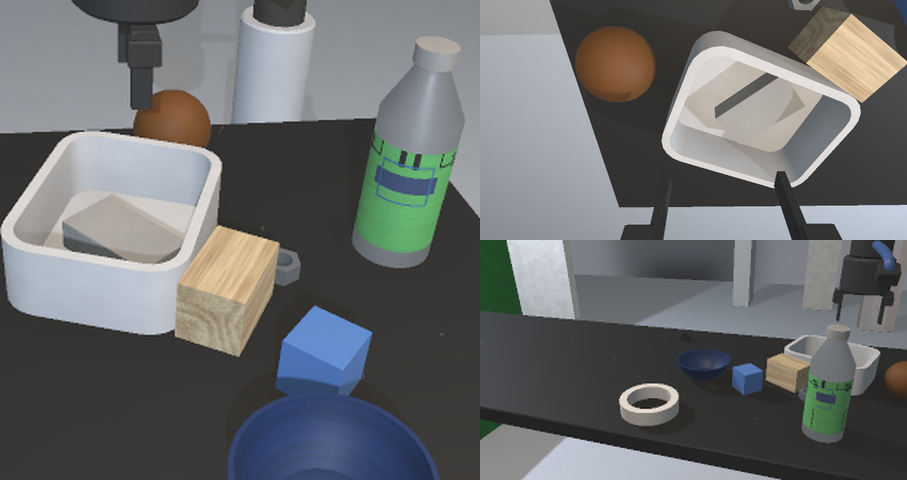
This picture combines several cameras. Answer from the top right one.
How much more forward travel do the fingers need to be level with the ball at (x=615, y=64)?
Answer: 5.8 cm.
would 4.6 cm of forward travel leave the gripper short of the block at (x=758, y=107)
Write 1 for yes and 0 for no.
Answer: 1
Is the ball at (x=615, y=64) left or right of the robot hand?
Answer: Left.
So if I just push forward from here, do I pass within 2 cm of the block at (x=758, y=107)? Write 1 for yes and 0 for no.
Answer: 0
